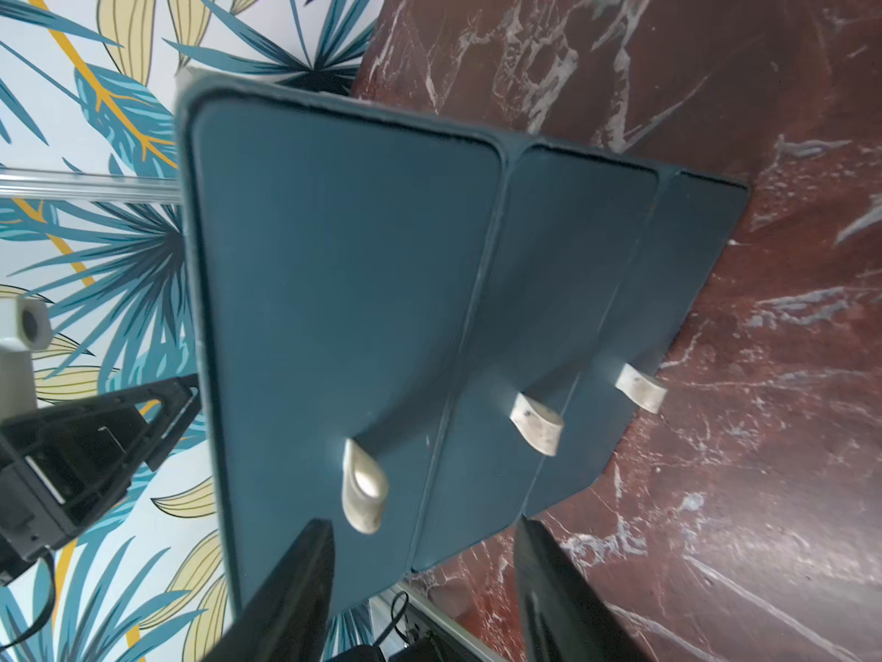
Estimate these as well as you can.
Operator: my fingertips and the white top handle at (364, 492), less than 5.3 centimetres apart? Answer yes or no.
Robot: yes
